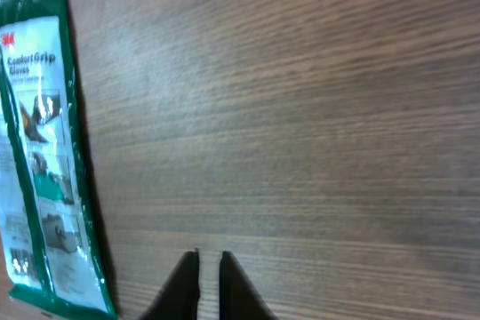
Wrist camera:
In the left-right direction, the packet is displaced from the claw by 145 mm left.
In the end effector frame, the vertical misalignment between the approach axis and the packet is 69 mm up.
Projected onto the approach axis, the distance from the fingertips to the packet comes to 154 mm.
